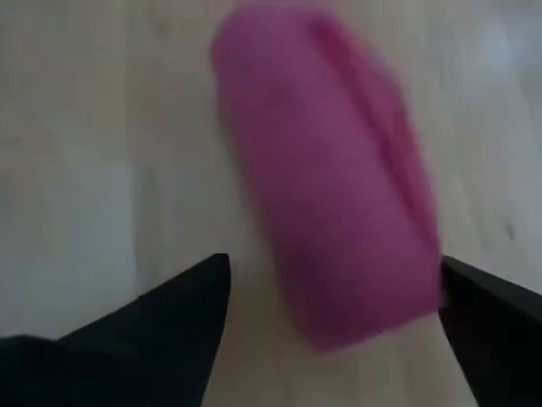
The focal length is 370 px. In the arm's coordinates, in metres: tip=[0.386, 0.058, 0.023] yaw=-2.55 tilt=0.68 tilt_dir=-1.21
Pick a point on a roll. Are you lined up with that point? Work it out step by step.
Roll: pixel (325, 193)
Where the gripper would land if lowered vertically: (331, 267)
Error right in the picture ≈ -0.005 m
Error up in the picture ≈ 0.018 m
Picture right, in the arm's axes = (cos(yaw), sin(yaw)) = (cos(-2.55), sin(-2.55)) = (-0.830, -0.558)
Picture up, in the arm's axes = (-sin(yaw), cos(yaw)) = (0.558, -0.830)
Move = error right · picture right + error up · picture up = -0.005 · (-0.830, -0.558) + 0.018 · (0.558, -0.830) = (0.014, -0.012) m
New position = tip + move = (0.386, 0.058) + (0.014, -0.012) = (0.400, 0.046) m
Distance to move = √(0.014² + (-0.012)²) = 0.018 m
Lined up (within 0.02 m)? 0.018 < 0.02, so yes
